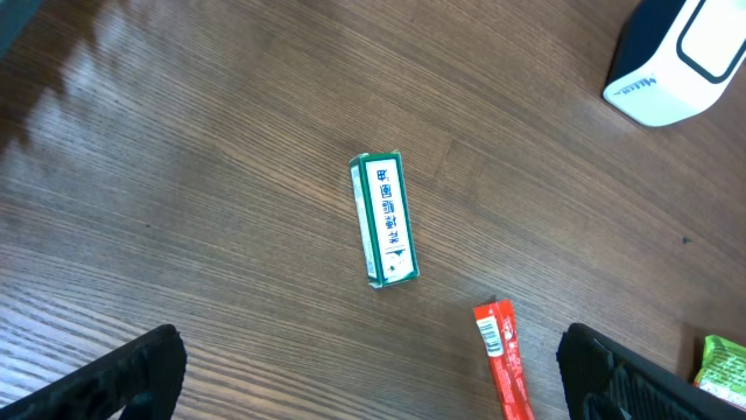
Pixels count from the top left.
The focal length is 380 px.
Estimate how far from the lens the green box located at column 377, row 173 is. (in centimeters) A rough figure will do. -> Approximately 27 cm
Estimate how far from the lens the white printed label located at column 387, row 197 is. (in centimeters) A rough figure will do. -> Approximately 27 cm
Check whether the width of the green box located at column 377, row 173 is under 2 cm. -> No
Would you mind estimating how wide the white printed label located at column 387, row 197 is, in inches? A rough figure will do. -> Approximately 1 in
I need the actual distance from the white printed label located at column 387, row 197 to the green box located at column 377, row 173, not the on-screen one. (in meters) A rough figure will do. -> Approximately 0.02 m
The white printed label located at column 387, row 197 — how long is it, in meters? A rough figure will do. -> Approximately 0.09 m
